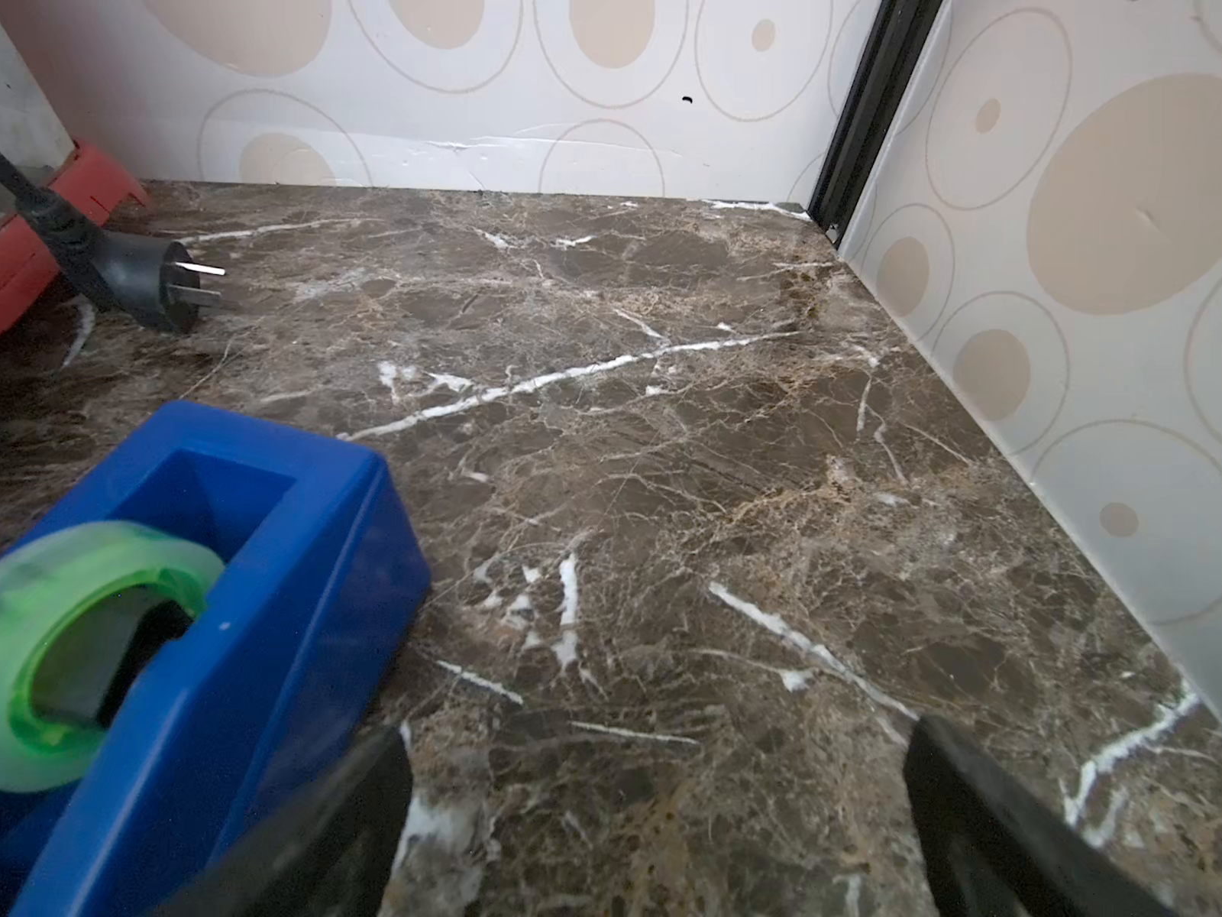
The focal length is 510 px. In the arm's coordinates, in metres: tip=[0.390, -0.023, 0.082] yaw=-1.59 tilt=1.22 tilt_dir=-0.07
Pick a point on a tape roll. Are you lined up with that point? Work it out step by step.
Tape roll: at (91, 549)
Where the gripper would land if lowered vertically: (625, 826)
Gap right in the picture ≈ -0.106 m
Gap up in the picture ≈ 0.023 m
Picture right, in the arm's axes = (cos(yaw), sin(yaw)) = (cos(-1.59), sin(-1.59)) = (-0.019, -1.000)
Picture up, in the arm's axes = (-sin(yaw), cos(yaw)) = (1.000, -0.019)
Move = gap right * picture right + gap up * picture up = -0.106 * (-0.019, -1.000) + 0.023 * (1.000, -0.019) = (0.025, 0.106) m
New position = tip + move = (0.390, -0.023) + (0.025, 0.106) = (0.415, 0.083) m
Length of the move = sqrt(0.025^2 + 0.106^2) = 0.109 m
Lined up (within 0.02 m)? 0.109 >= 0.02, so no
